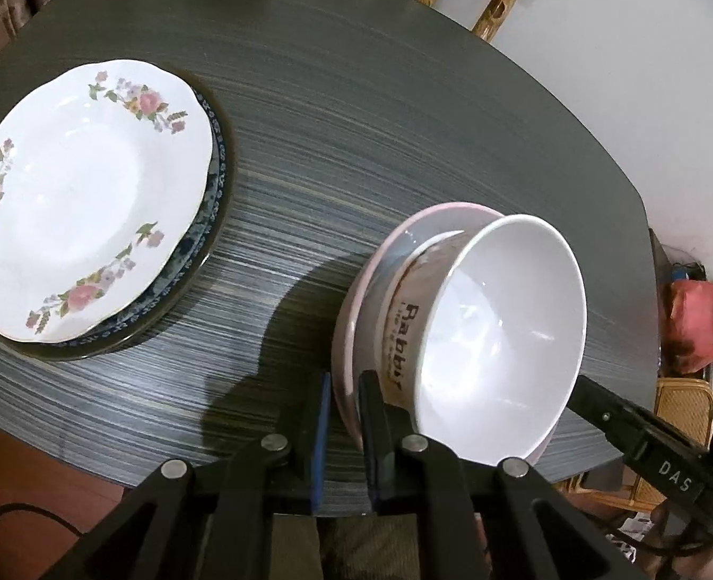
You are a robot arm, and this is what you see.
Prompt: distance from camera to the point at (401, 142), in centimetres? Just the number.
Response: 24.2

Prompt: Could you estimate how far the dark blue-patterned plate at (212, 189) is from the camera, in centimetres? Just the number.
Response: 15.1

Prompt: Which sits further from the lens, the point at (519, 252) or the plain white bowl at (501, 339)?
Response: plain white bowl at (501, 339)

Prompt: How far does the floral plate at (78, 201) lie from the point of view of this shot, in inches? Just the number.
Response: 5.0

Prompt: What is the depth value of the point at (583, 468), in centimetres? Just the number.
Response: 29.2

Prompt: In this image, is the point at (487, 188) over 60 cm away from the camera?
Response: No.

